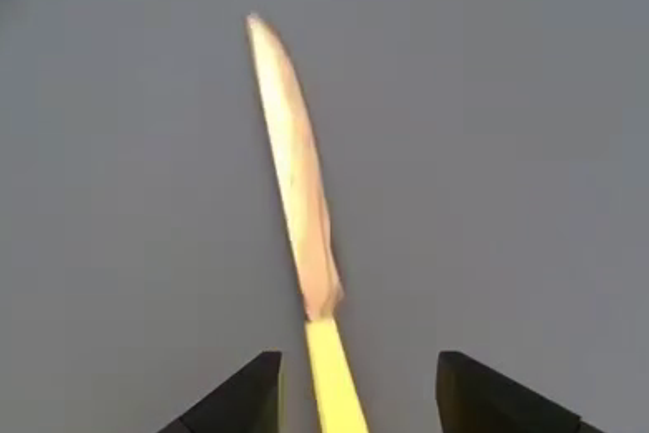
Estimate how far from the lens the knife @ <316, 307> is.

19.0 cm

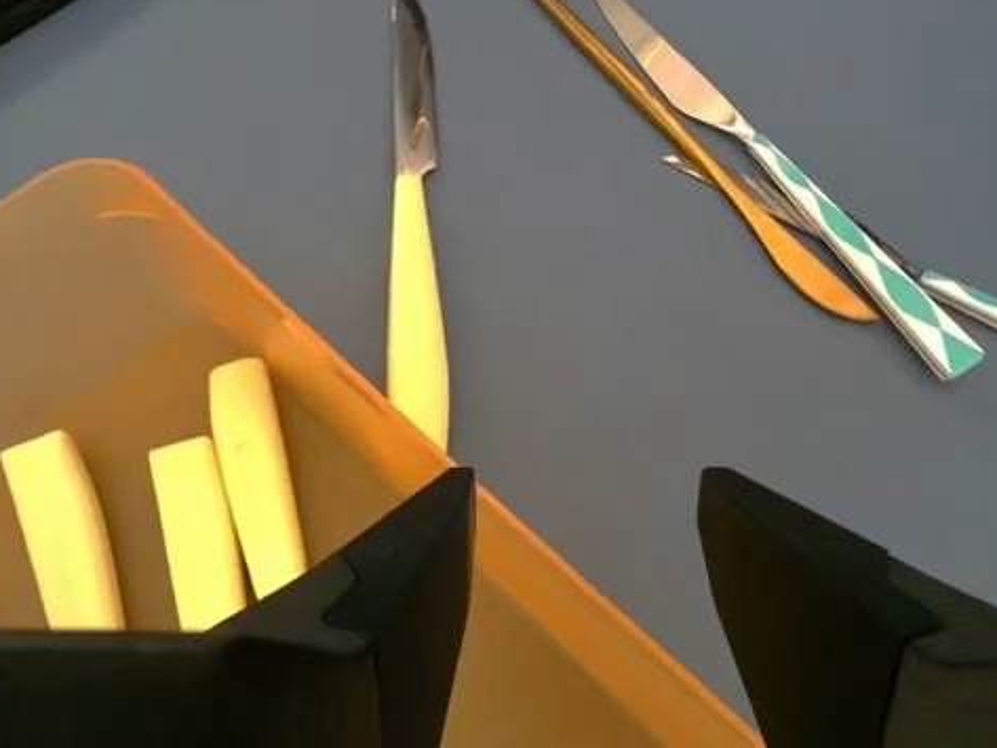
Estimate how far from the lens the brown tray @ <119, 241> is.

21.5 cm

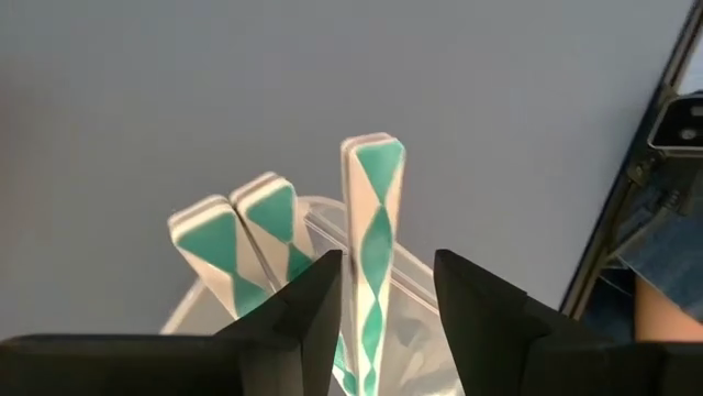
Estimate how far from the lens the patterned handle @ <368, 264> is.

9.4 cm

